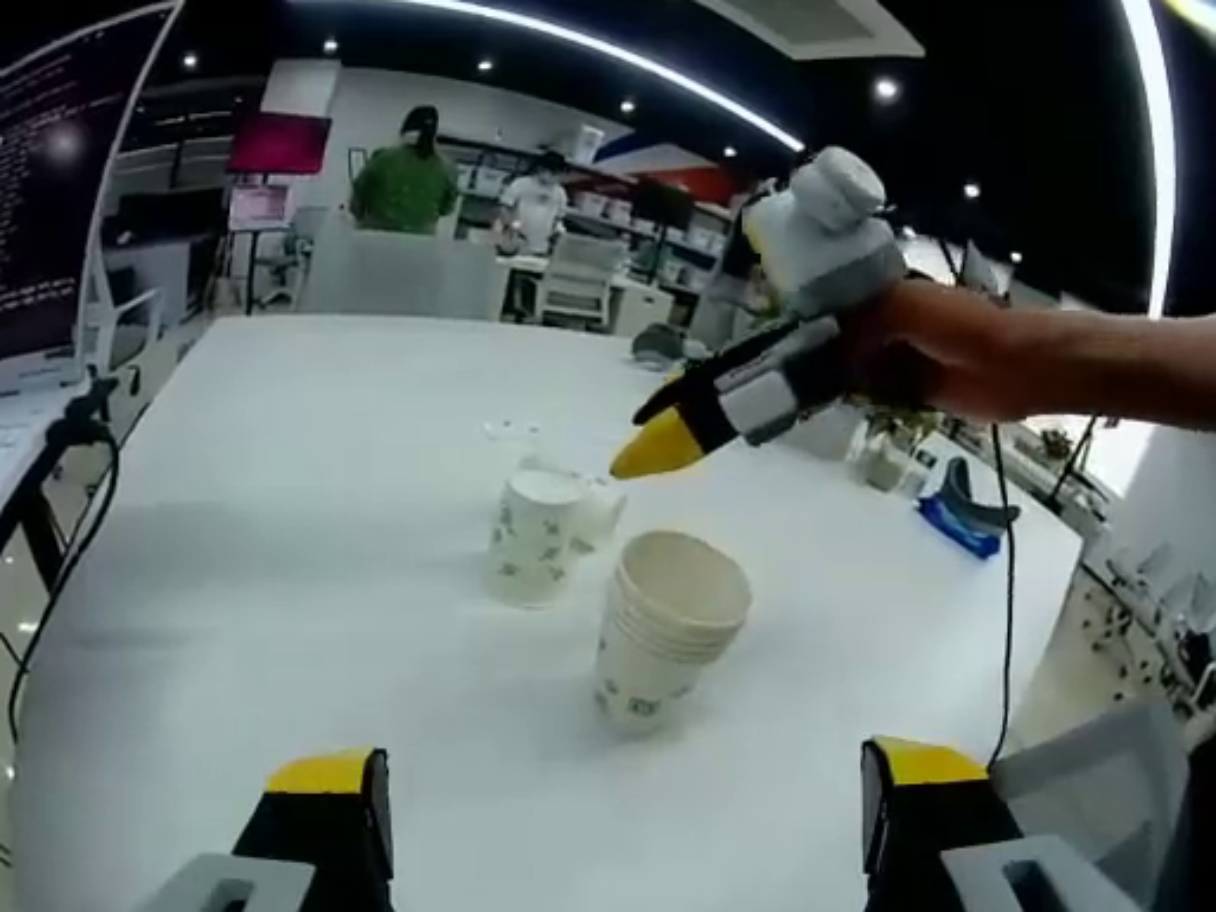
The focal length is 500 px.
<question>Can you estimate how wide the cup at pixel (539, 508) actually is?</question>
<answer>5cm</answer>
<question>camera to the cup at pixel (539, 508) distance pls</question>
<answer>33cm</answer>
<question>What is the real-world size of the cup at pixel (539, 508) at its longest?</question>
<answer>10cm</answer>
